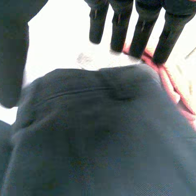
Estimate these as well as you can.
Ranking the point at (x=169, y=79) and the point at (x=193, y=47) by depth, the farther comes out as the point at (x=193, y=47).
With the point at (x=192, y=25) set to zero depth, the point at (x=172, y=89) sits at -302 millimetres.
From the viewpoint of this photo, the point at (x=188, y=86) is 470 millimetres away.
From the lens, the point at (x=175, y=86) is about 428 millimetres away.
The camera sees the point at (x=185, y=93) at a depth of 435 millimetres.
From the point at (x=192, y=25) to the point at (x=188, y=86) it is 428 millimetres.
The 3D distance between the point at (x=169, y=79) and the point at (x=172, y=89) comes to 27 millimetres.
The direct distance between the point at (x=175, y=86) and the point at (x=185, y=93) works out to 37 millimetres.
